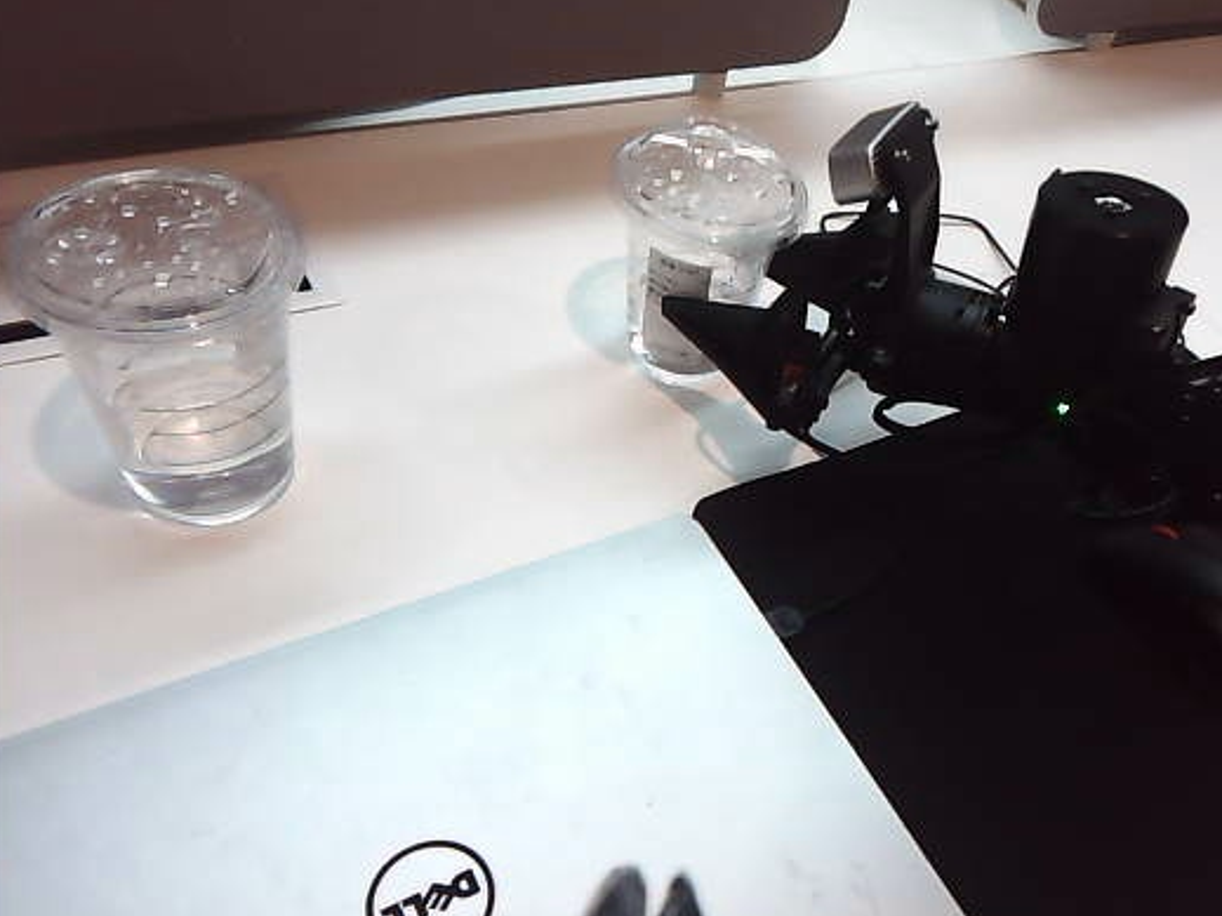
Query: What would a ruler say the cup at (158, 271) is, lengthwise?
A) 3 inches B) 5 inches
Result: B)
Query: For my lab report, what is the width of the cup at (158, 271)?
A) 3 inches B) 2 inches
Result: A)
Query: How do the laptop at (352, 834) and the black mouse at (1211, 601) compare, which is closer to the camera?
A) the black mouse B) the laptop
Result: B)
